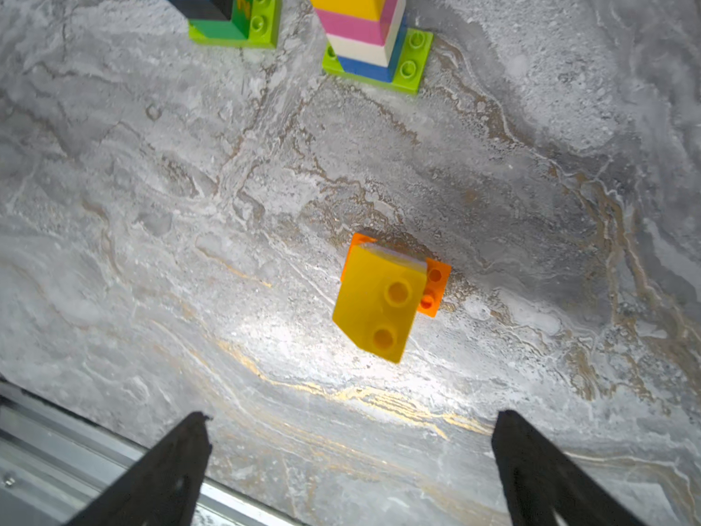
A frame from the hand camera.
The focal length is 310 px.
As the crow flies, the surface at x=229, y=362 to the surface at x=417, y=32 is 0.24 m.
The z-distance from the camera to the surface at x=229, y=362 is 0.24 m.
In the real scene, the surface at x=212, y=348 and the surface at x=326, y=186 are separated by 0.14 m, point to point.
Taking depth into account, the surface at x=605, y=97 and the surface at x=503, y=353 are 0.15 m apart.
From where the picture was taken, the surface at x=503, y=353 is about 0.19 m away.
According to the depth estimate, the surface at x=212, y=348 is 0.24 m from the camera.
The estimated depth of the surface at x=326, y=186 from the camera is 0.21 m.
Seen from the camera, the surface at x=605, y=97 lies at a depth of 0.17 m.
